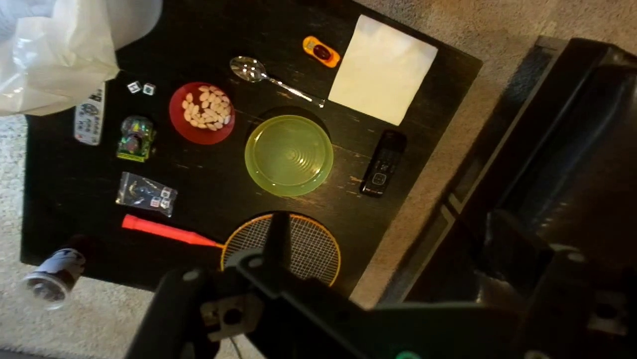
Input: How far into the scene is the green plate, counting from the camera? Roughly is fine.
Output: 78 cm
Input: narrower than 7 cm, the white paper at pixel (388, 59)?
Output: No
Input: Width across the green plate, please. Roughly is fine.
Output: 19 cm
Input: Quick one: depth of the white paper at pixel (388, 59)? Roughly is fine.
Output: 71 cm
